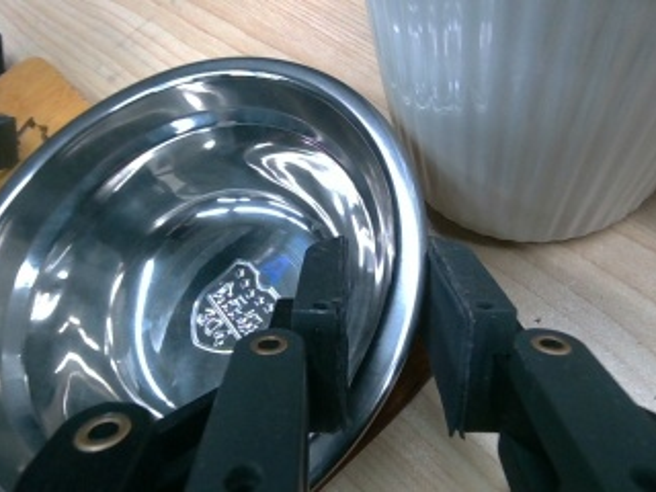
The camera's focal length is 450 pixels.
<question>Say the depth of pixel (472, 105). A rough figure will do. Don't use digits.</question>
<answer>Nine centimetres.</answer>
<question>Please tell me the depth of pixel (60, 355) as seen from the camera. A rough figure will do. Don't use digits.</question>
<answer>Thirteen centimetres.</answer>
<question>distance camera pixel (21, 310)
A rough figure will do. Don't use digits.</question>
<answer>Thirteen centimetres.</answer>
